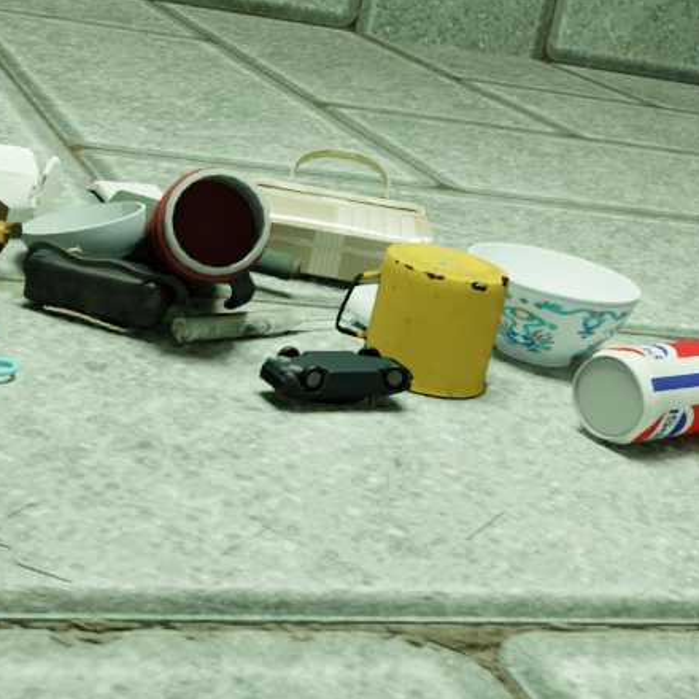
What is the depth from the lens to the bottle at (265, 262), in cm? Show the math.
Edge pixels: (110, 196), (301, 272)
Actual span parallel to the image plane ≈ 17.9 cm
Apparent span = √((301 − 110)² + (272 − 196)²) = 206 px
Focal length ≈ 1460 px
Depth = focal length × actual span ÷ apparent span = 1460 × 17.9 ÷ 206 = 126.9 cm
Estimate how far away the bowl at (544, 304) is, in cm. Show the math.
Edge pixels: (468, 251), (641, 291)
Actual span parallel to the image plane ≈ 14.9 cm
Apparent span = √((641 − 468)² + (291 − 251)²) = 178 px
Depth = focal length × actual span ÷ apparent span = 1460 × 14.9 ÷ 178 = 122.2 cm
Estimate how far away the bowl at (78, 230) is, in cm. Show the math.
Edge pixels: (22, 230), (145, 230)
Actual span parallel to the image plane ≈ 10.2 cm
Apparent span = 145 − 22 = 123 px
Depth = focal length × actual span ÷ apparent span = 1460 × 10.2 ÷ 123 = 121.1 cm
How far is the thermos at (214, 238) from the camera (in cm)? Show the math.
Edge pixels: (147, 224), (255, 286)
Actual span parallel to the image plane ≈ 9.7 cm
Apparent span = √((255 − 147)² + (286 − 224)²) = 125 px
Depth = focal length × actual span ÷ apparent span = 1460 × 9.7 ÷ 125 = 113.3 cm
